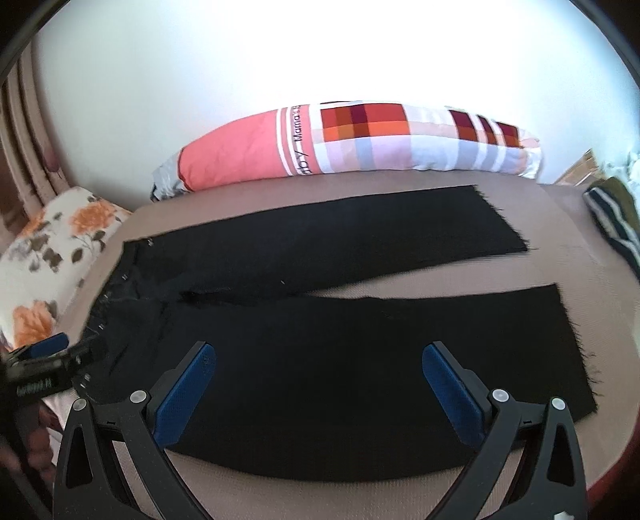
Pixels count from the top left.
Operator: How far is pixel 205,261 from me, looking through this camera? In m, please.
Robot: Close to 0.35 m.
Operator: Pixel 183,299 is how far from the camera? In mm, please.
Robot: 304 mm or so.
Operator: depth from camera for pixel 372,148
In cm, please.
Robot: Approximately 43 cm.
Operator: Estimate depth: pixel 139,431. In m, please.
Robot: 0.05 m, roughly.
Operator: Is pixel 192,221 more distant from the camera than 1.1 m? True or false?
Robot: false
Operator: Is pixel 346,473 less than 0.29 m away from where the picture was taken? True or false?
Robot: true
